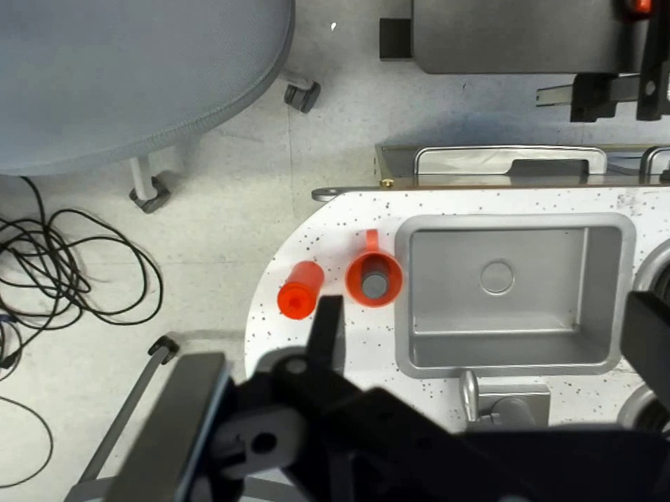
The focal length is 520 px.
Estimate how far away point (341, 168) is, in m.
1.06
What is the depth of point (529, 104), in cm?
104.3
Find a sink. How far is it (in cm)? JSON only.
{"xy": [511, 221], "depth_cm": 53.1}
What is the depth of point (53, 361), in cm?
115.0
